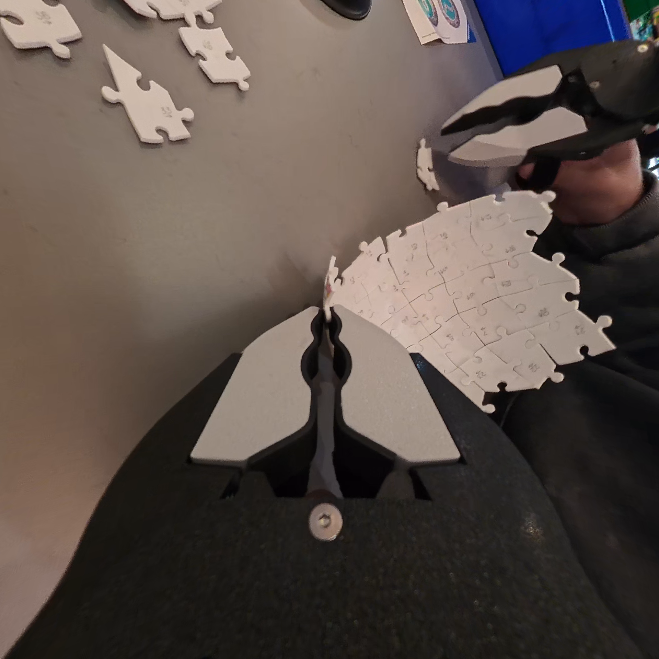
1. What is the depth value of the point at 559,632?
It's about 3.8 cm away.
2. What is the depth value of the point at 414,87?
It's about 26.6 cm away.
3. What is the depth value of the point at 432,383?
It's about 8.3 cm away.
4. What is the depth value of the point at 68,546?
It's about 10.0 cm away.
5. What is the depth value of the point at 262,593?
It's about 4.1 cm away.
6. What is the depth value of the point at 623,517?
It's about 21.2 cm away.
